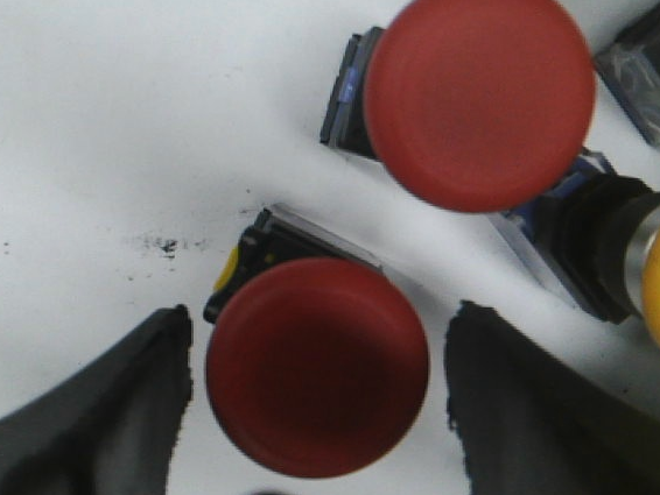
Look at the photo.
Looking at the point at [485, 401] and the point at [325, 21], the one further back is the point at [325, 21].
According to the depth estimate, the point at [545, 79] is 9.3 centimetres from the camera.
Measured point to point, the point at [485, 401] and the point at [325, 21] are 11.3 centimetres apart.
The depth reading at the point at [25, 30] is 15.1 centimetres.
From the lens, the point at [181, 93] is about 15.9 centimetres away.
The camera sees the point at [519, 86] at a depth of 9.3 centimetres.
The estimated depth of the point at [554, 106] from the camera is 9.4 centimetres.
